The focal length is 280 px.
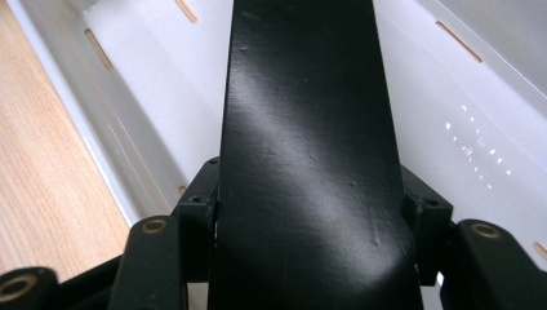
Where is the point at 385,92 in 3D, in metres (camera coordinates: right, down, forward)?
(0.035, -0.019, 0.087)

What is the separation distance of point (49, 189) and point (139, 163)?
0.047 metres

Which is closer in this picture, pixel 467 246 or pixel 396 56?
pixel 467 246

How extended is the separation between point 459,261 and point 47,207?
172mm

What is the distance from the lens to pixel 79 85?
12.8 centimetres

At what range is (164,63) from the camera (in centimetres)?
16.2

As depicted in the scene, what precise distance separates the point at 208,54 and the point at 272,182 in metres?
0.115

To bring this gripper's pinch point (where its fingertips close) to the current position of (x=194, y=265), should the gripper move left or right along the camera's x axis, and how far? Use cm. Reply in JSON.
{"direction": "left", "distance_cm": 3.0}

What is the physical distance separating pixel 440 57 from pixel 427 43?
0.011 meters

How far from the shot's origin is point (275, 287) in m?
0.067

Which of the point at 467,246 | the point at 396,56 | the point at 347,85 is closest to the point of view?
the point at 467,246

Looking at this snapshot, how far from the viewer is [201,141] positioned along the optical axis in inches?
5.79

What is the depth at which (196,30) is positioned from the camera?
168mm

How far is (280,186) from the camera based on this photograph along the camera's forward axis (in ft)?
0.250

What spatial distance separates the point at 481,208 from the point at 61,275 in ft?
0.658

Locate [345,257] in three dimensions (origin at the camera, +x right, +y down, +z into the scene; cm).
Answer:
(1.8, 2.6, 7.0)

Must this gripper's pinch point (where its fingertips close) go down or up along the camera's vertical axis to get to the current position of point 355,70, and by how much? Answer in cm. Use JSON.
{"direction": "up", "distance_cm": 3.3}

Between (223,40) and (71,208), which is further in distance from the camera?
(223,40)

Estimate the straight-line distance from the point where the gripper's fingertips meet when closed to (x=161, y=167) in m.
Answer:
0.073

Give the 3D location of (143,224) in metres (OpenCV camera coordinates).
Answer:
(-0.031, 0.017, 0.068)

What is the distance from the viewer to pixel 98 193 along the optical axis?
140mm

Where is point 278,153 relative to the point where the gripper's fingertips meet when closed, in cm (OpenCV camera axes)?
(-0.7, -0.7, -3.3)

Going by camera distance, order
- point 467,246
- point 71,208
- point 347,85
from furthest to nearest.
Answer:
point 71,208
point 347,85
point 467,246

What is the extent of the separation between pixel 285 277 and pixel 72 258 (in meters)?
0.117

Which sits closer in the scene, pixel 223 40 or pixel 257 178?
pixel 257 178

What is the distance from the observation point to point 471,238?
62 mm

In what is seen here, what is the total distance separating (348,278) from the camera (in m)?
0.068
